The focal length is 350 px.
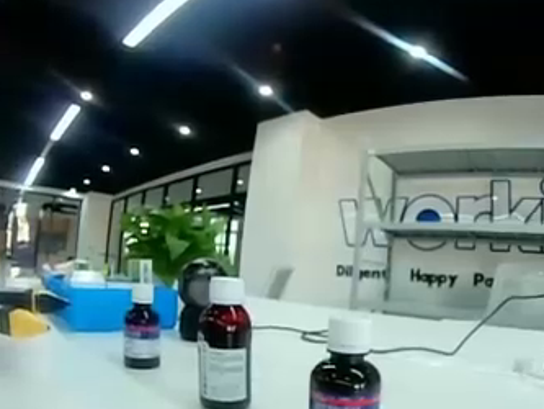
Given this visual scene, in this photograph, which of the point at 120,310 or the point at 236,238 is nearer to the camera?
the point at 120,310

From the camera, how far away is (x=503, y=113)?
2.411 meters

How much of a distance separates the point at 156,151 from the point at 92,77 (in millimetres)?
2052

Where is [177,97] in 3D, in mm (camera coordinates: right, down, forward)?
(-1204, -1345, 4048)

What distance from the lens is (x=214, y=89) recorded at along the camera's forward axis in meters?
3.826

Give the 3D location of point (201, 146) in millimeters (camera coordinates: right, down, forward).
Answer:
(-1065, -886, 5084)

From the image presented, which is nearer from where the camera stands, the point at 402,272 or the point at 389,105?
the point at 402,272

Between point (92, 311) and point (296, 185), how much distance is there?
2.887 meters

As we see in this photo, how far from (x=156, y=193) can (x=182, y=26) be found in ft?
12.717

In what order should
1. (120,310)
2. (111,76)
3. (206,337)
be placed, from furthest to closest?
(111,76) → (120,310) → (206,337)

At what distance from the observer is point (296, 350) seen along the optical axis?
51.9 centimetres

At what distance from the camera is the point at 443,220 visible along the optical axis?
2544 mm

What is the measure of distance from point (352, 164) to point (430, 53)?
1.307 m

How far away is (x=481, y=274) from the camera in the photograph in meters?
2.230

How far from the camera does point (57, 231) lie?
6035 millimetres

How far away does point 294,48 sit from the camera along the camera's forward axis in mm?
3033

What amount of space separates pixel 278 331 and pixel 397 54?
2875 mm

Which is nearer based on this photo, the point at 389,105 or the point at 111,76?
the point at 389,105

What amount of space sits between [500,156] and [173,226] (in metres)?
2.218

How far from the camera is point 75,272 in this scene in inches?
22.60

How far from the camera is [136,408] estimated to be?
24.2 centimetres

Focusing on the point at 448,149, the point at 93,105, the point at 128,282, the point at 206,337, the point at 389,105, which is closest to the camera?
the point at 206,337

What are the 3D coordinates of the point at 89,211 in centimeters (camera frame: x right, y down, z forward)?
(-382.3, -4.2, 648.4)
